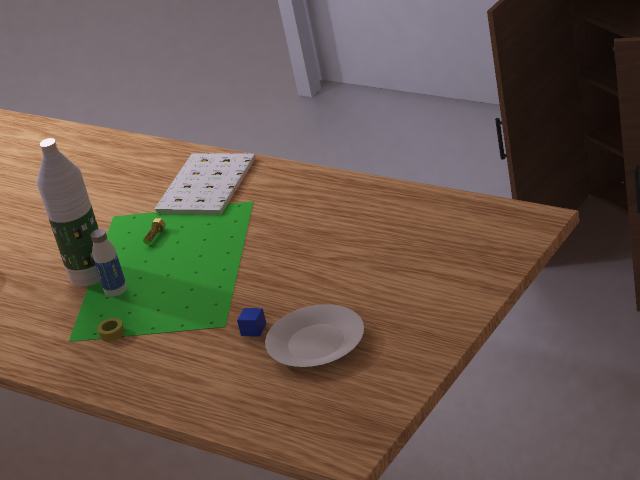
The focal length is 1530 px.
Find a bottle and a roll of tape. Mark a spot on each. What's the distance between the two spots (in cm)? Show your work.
Bottle: at (68, 213), depth ≈ 296.6 cm
Roll of tape: at (113, 333), depth ≈ 287.9 cm
Offset in the image plane ≈ 24.8 cm
Depth offset = 296.6 − 287.9 = 8.7 cm
Straight-line distance = √(offset in the image plane² + depth offset²) = √(24.8² + 8.7²) = 26.3 cm
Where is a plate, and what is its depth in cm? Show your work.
Location: (314, 335)
Edges: (267, 351), (361, 320)
Apparent size = √((361 − 267)² + (351 − 320)²) = 99 px
True size ≈ 18.0 cm
Distance from the camera = focal length × true size / apparent size = 1530 × 18.0 / 99 = 278.2 cm
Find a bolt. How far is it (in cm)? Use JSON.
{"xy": [154, 230], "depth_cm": 315.6}
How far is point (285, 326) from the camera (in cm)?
280.5
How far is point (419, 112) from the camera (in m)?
4.713
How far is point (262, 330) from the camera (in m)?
2.824
